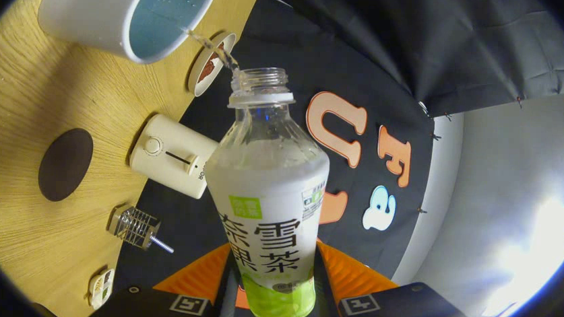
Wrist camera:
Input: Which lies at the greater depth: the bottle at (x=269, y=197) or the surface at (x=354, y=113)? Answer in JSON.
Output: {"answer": "surface at (x=354, y=113)"}
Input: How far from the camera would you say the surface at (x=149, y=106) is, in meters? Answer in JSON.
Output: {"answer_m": 0.326}
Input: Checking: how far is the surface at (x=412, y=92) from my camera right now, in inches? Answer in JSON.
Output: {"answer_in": 47.4}
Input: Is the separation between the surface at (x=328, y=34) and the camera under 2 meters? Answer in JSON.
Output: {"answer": true}
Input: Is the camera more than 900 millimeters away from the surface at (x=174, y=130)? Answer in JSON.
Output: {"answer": false}
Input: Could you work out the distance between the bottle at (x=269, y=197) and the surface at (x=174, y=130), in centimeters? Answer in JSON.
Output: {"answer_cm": 32.7}
